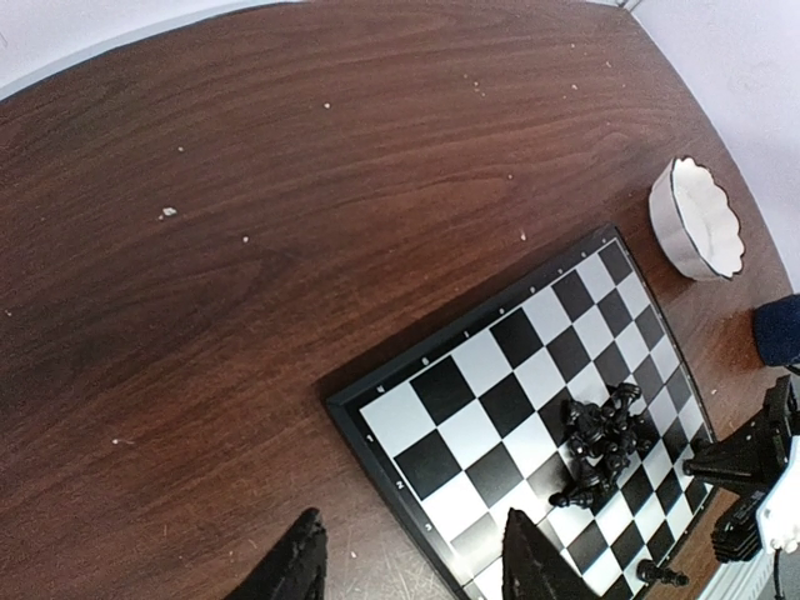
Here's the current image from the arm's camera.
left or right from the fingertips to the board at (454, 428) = right
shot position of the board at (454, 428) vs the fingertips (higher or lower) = higher
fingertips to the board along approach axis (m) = 0.13
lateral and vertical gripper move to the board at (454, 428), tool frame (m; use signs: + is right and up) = (0.02, -0.07)
